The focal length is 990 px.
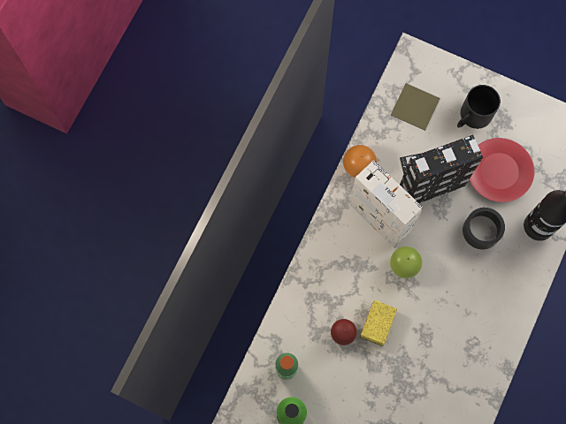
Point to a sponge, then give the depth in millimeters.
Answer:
(378,322), 2335 millimeters

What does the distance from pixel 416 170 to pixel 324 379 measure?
543 mm

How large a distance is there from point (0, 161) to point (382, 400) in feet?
5.661

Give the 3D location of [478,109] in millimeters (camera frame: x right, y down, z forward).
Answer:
(496, -262, 2509)

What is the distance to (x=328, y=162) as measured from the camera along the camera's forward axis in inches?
133.46

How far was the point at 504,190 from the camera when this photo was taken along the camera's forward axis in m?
2.451

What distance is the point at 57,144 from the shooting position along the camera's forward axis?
3406mm

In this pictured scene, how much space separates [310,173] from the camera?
3380mm

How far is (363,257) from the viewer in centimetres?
241.3

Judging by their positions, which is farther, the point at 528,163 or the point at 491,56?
the point at 491,56

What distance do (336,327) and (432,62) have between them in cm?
74.5

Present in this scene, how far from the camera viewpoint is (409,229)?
7.691 feet

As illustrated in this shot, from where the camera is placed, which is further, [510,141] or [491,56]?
[491,56]

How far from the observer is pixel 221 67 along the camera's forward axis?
11.422 feet

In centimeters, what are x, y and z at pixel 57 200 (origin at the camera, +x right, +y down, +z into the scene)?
(-76.6, -4.1, 335.4)

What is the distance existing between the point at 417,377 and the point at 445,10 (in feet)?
5.459

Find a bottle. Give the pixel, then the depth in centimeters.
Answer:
(291, 411), 213.3 centimeters

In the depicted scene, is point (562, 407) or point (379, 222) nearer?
point (379, 222)

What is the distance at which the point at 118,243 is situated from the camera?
3315mm
